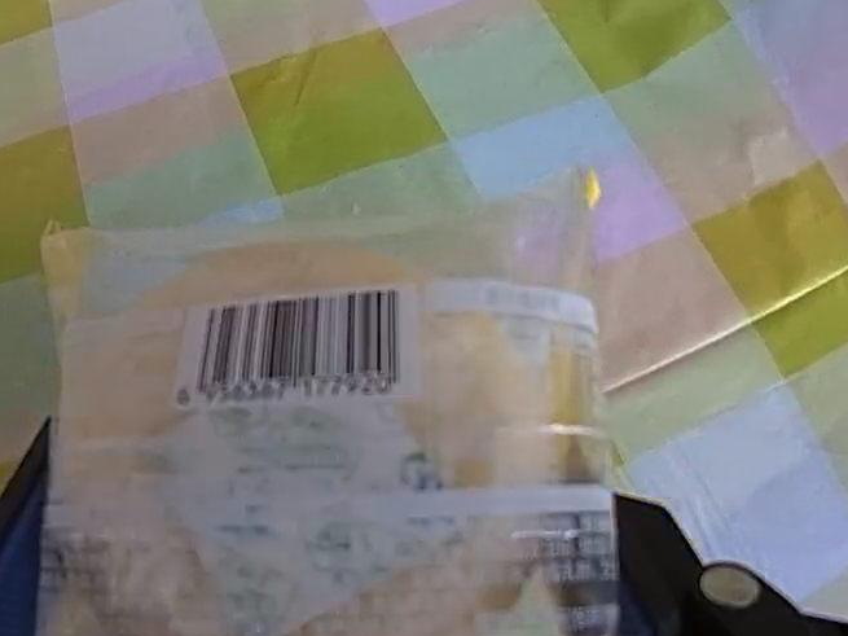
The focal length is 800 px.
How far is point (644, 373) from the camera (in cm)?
19.8
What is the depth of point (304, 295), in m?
0.098
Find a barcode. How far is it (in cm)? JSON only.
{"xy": [348, 340], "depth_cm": 9.3}
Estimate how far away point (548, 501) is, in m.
0.082
